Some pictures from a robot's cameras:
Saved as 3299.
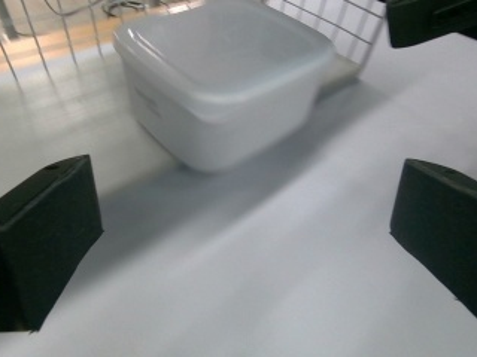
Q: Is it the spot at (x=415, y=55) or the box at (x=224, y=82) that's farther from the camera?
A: spot at (x=415, y=55)
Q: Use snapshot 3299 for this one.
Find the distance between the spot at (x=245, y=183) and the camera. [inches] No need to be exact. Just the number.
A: 9
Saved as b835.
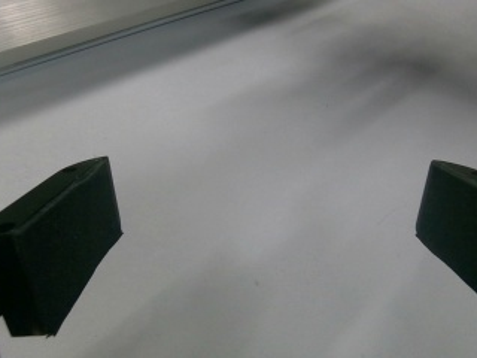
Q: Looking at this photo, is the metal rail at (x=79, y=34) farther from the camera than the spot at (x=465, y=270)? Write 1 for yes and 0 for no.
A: 1
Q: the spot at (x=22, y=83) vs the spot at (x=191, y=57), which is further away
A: spot at (x=191, y=57)
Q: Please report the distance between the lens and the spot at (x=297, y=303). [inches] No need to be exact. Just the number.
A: 5
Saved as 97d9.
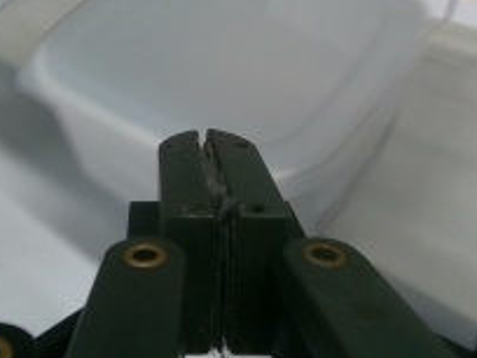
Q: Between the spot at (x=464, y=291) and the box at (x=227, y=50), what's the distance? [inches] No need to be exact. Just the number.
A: 5
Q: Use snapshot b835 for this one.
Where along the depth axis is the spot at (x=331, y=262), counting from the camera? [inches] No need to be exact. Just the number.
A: 6
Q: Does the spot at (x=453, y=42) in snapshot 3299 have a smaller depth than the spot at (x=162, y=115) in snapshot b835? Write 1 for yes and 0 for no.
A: 0
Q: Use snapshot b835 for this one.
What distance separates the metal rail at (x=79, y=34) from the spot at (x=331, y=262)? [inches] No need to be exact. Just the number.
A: 8
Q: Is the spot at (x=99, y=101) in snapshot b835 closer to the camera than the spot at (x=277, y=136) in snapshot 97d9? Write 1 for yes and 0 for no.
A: 0
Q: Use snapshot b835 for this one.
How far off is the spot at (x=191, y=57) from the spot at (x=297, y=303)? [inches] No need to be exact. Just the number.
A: 7
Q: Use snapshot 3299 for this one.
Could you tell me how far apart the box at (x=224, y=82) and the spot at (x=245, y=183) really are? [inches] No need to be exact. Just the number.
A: 3
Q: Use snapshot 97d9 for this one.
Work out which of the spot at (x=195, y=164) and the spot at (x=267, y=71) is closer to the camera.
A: spot at (x=195, y=164)
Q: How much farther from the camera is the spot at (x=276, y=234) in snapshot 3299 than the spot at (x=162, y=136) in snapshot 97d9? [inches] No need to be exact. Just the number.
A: 2
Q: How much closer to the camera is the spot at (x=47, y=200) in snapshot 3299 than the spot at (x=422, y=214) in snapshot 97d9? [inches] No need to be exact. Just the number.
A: 6
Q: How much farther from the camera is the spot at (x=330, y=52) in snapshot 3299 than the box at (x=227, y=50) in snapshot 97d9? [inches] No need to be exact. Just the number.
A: 1
